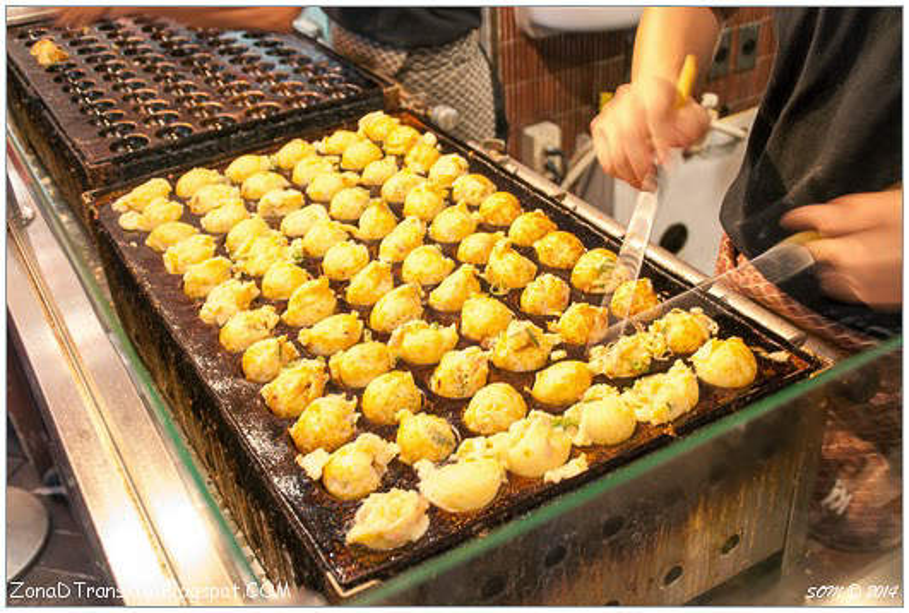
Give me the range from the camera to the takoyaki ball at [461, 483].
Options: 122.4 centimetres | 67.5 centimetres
67.5 centimetres

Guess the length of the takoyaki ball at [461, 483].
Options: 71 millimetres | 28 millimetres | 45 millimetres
45 millimetres

